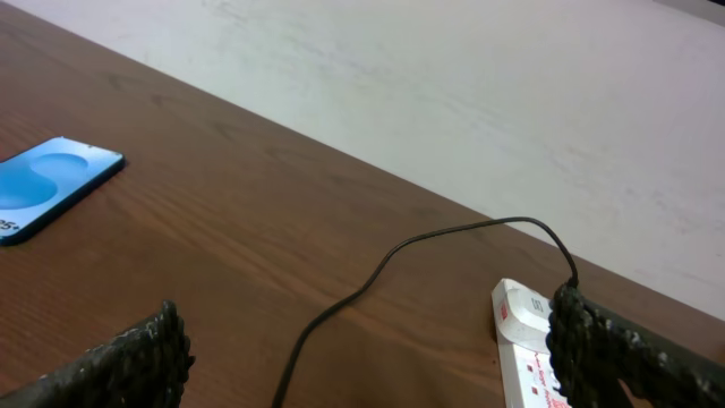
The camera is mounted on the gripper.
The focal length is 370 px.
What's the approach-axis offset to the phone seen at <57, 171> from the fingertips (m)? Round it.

0.25

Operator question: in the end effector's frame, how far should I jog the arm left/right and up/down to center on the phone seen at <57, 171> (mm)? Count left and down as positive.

(+286, +45)

